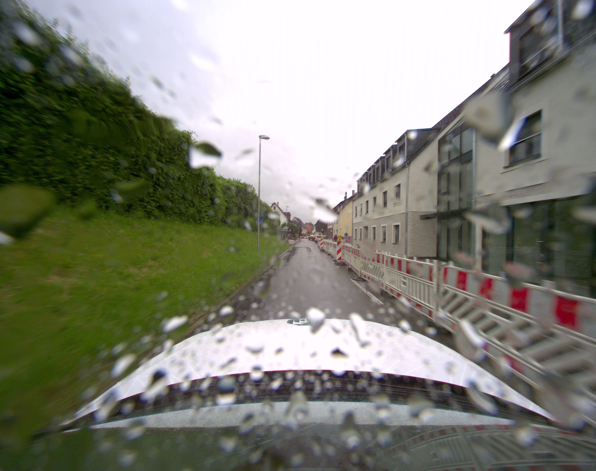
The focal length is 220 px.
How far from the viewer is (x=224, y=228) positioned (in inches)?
607

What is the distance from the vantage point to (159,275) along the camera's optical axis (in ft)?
16.2

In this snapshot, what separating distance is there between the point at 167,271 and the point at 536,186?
10.2 m

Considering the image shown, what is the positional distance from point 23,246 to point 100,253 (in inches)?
43.4

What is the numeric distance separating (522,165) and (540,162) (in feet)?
1.58

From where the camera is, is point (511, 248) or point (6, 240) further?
point (511, 248)

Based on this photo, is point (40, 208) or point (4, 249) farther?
point (40, 208)

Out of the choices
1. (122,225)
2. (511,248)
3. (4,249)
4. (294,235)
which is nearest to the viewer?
(4,249)

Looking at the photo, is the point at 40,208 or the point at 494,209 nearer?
the point at 40,208

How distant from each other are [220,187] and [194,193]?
209 inches

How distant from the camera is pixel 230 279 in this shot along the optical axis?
6.70 metres

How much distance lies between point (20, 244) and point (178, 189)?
278 inches

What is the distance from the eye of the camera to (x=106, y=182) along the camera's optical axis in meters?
6.84

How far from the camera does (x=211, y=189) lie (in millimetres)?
13883

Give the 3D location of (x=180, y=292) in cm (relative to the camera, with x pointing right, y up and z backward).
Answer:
(-258, -122, -473)

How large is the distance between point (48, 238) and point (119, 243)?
1309 mm

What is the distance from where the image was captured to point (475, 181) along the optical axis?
8.52m

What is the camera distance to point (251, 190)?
2322cm

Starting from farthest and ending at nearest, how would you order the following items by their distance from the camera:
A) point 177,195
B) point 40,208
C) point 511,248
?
point 177,195 → point 511,248 → point 40,208

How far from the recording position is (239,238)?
49.4ft

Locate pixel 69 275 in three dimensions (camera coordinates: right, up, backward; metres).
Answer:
(-3.86, -0.67, -3.69)

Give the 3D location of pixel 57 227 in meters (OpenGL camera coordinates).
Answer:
(-4.83, 0.13, -4.41)

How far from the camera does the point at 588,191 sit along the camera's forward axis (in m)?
5.20
